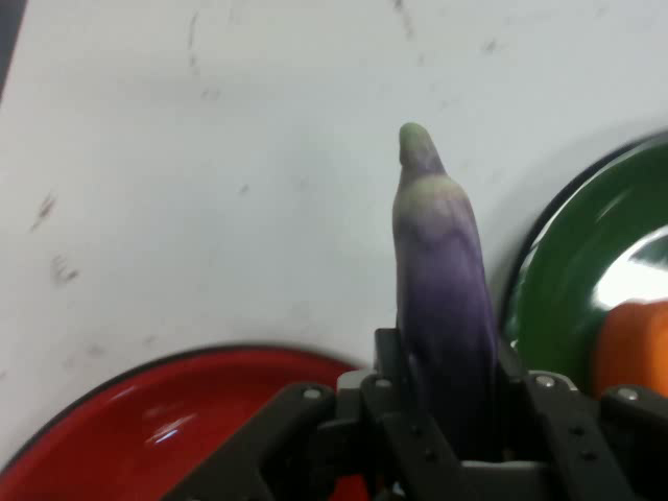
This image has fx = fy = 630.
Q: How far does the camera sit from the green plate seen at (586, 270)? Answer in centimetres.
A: Roughly 28.9 cm
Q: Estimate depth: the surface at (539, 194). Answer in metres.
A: Roughly 0.313 m
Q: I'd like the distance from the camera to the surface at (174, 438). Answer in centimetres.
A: Roughly 27.6 cm
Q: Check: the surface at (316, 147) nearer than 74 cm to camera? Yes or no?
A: Yes
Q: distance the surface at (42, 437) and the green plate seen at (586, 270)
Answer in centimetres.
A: Roughly 24.1 cm
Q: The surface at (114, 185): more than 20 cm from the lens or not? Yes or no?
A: Yes
